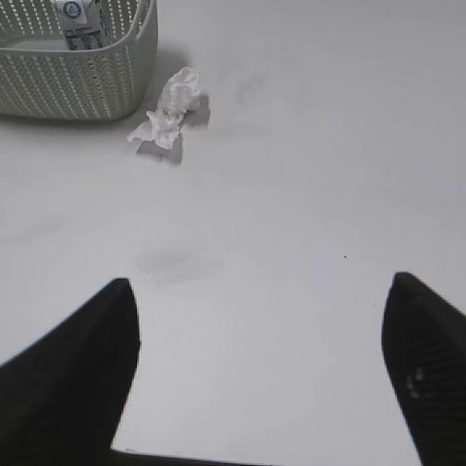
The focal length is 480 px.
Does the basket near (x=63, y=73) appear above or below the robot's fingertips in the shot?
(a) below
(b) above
(b)
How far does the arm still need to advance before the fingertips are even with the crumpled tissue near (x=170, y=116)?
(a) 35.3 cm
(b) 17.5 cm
(a)
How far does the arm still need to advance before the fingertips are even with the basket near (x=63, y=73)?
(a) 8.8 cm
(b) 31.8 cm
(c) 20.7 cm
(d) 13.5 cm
(b)
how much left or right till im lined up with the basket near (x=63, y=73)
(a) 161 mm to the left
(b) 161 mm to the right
(a)
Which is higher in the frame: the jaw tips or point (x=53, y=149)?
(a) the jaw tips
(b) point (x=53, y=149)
(b)
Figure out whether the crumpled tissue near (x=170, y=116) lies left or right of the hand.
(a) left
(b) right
(a)
